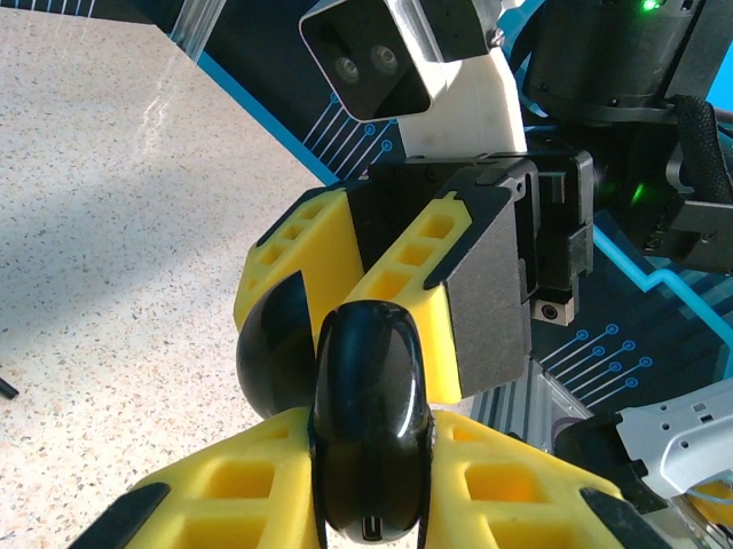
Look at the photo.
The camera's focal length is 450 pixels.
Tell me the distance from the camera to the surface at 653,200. 208 mm
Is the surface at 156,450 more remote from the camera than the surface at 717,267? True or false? true
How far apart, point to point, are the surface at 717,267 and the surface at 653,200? 43 mm
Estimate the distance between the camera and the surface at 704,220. 194 mm
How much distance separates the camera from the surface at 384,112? 156 mm
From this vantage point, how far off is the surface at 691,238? 202 mm
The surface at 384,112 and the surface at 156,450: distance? 267 mm
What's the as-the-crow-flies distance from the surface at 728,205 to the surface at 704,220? 11 mm
